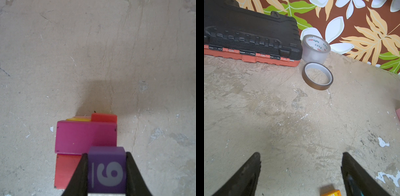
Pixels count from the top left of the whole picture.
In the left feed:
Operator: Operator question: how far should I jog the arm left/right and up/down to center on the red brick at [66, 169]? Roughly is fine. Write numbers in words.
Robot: Three centimetres to the left, two centimetres down.
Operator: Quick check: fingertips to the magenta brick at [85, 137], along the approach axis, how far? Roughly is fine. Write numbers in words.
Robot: Two centimetres.
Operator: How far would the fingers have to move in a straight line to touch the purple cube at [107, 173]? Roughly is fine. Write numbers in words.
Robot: Two centimetres.
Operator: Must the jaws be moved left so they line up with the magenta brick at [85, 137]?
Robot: Yes.
